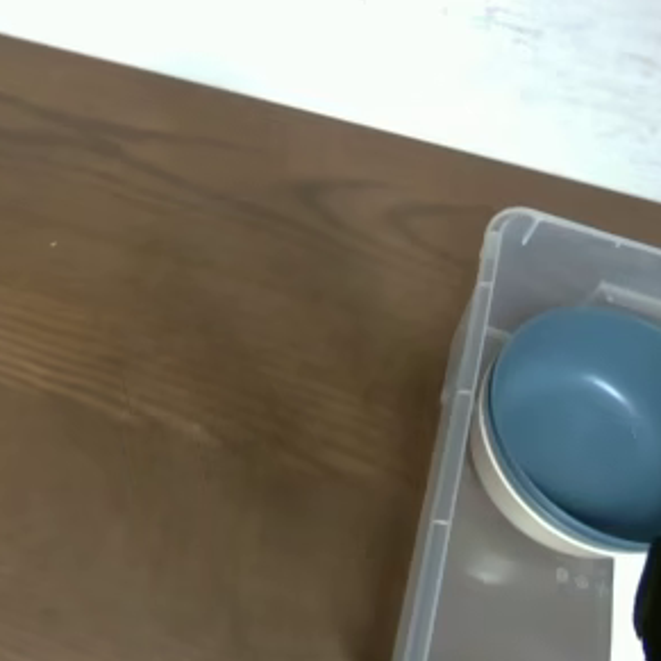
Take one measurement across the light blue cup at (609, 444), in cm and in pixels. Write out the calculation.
Real size ≈ 15.9 cm
Edges: (609, 310), (609, 553)
Size in the image = 553 - 310 = 243 px
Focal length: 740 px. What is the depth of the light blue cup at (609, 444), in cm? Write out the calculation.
Distance from the camera = focal length * real size / size in the image = 740 * 15.9 / 243 = 48.4 cm
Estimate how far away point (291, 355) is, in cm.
58.6
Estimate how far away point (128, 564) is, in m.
0.491
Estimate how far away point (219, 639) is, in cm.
47.4
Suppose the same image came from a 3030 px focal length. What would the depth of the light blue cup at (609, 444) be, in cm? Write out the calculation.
Distance from the camera = focal length * real size / size in the image = 3030 * 15.9 / 243 = 198.3 cm
